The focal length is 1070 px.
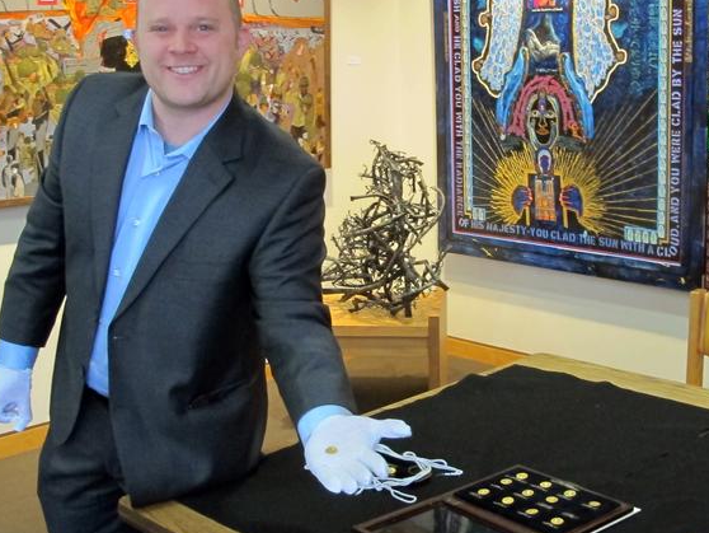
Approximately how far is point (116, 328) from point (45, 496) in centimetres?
40

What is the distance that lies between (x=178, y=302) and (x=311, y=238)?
0.81 feet

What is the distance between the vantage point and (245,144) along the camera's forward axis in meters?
1.82

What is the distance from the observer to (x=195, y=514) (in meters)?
1.60

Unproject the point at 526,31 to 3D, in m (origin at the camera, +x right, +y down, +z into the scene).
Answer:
(0.69, -0.94, 4.28)

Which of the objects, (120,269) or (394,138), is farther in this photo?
(394,138)

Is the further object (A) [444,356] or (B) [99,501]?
(A) [444,356]

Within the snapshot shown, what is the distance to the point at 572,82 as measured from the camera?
164 inches

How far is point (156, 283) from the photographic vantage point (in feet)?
5.78

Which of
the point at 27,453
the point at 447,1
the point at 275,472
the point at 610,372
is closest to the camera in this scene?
the point at 275,472

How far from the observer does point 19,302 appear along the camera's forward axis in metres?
2.01

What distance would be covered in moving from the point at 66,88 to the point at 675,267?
228 centimetres

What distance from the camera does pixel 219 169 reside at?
178cm

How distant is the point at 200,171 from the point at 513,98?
9.21ft

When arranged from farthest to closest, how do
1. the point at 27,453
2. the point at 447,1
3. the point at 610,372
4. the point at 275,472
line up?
the point at 447,1 > the point at 27,453 > the point at 610,372 > the point at 275,472

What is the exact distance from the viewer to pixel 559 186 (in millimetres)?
4286

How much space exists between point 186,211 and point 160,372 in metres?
0.27

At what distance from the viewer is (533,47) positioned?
4276 millimetres

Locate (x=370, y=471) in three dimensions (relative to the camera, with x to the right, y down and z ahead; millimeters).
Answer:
(23, 290, 1518)

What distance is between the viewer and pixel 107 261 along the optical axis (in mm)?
1831

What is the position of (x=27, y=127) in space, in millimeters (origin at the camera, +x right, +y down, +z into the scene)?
(-1122, -475, 3669)

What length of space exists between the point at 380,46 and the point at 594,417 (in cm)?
318

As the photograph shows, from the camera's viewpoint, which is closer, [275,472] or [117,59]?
[275,472]
